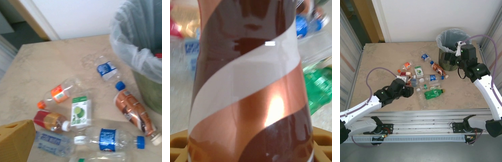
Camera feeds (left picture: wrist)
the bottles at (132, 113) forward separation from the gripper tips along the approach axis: 21.9 cm
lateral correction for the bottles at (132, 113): right
